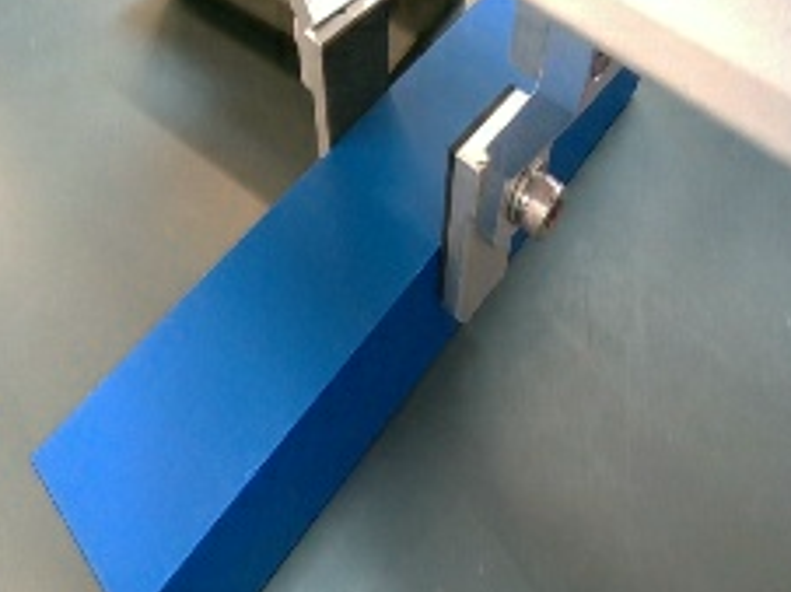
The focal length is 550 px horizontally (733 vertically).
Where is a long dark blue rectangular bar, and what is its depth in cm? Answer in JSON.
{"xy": [190, 474], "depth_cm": 10.4}
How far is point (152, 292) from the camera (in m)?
0.173
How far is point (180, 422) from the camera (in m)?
0.109
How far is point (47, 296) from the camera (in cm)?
17.5
